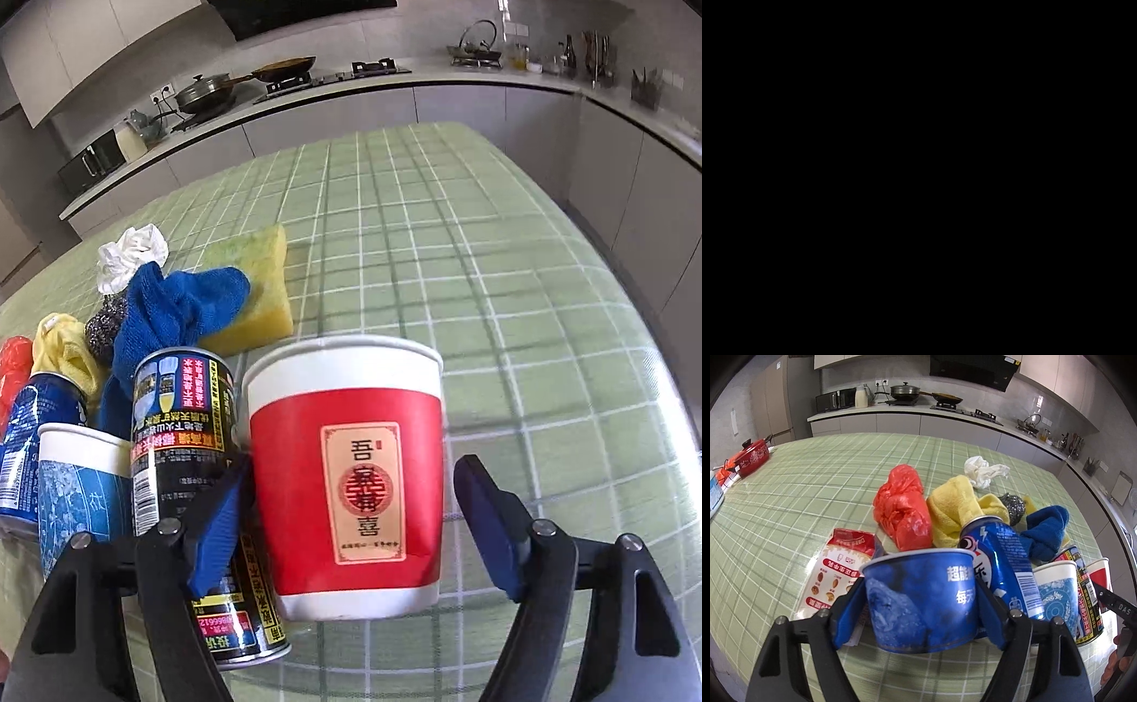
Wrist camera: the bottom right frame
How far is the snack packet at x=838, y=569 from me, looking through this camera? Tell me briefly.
The snack packet at x=838, y=569 has a depth from the camera of 12.4 centimetres.
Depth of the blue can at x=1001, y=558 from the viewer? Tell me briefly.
The blue can at x=1001, y=558 sits 11.4 centimetres from the camera.
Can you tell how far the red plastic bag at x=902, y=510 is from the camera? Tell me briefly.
From the viewpoint of this photo, the red plastic bag at x=902, y=510 is 14.6 centimetres away.
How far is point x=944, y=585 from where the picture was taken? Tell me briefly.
Point x=944, y=585 has a depth from the camera of 8.2 centimetres.
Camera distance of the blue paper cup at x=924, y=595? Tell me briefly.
In this image, the depth of the blue paper cup at x=924, y=595 is roughly 7.8 centimetres.
